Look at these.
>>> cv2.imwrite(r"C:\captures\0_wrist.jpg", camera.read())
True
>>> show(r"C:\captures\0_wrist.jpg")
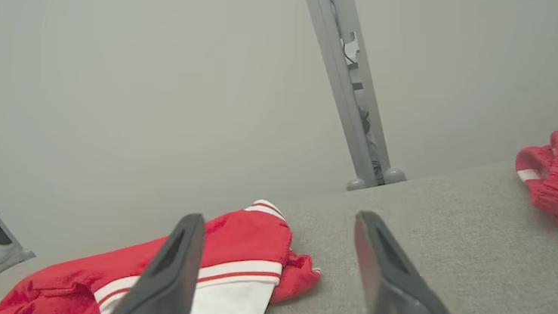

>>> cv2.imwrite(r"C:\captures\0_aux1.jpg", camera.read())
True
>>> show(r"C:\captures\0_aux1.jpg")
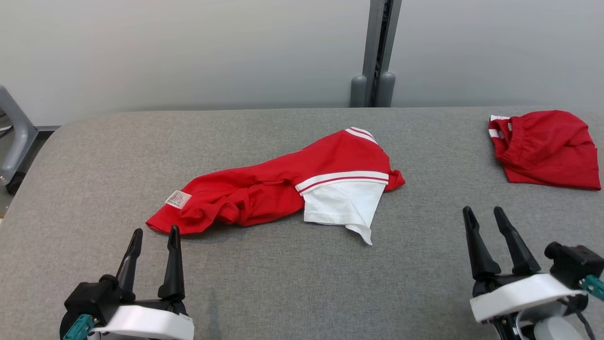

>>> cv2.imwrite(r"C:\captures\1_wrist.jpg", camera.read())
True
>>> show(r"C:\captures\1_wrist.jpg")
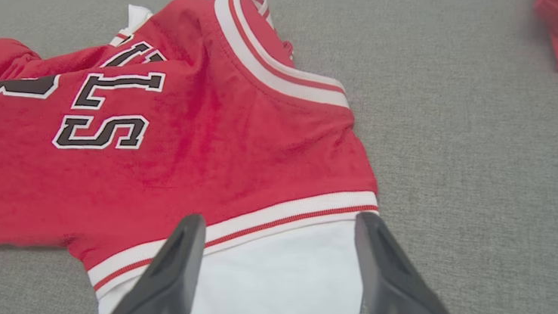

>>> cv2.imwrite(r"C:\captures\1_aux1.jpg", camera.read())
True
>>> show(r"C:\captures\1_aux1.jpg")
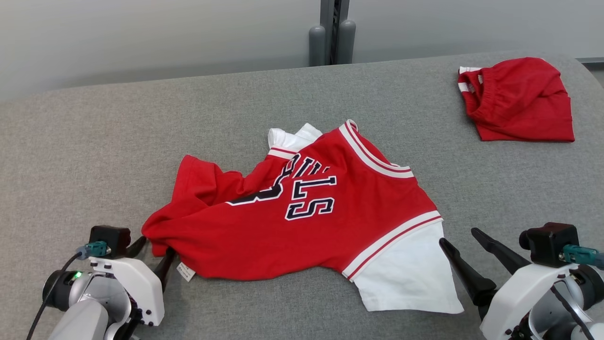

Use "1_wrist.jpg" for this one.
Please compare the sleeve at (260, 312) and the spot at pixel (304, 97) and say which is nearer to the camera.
the sleeve at (260, 312)
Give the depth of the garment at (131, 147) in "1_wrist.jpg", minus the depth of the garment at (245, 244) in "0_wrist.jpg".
-7.3 cm
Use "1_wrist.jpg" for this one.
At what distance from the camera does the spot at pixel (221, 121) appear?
about 24.1 cm
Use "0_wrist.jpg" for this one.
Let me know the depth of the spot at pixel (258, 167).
about 76.7 cm
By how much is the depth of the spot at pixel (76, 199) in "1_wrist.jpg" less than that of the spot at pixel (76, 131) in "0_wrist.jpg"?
59.6 cm
